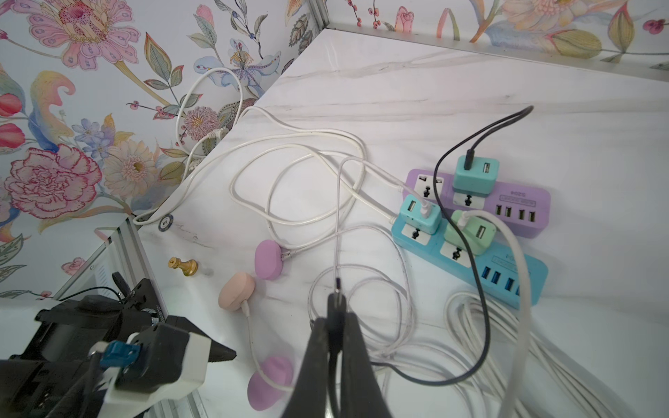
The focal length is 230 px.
As the crow flies, the teal adapter near (474, 173) to the blue power strip near (507, 268) is 10cm.
A grasp on the peach case requires a jaw opening of about 4cm.
Looking at the peach case and the blue power strip, what sits nearer the lens is the blue power strip.
The distance between the lens and the teal adapter is 26cm.
